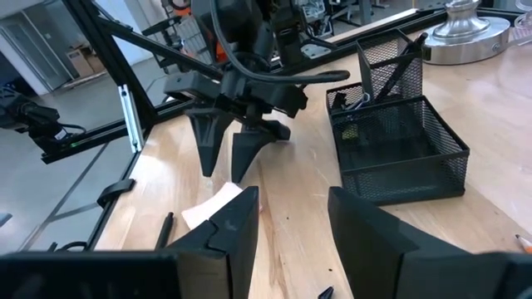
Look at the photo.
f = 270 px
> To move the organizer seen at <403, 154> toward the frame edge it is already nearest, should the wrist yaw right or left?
Left.
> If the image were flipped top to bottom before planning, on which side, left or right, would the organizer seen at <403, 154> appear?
Right.
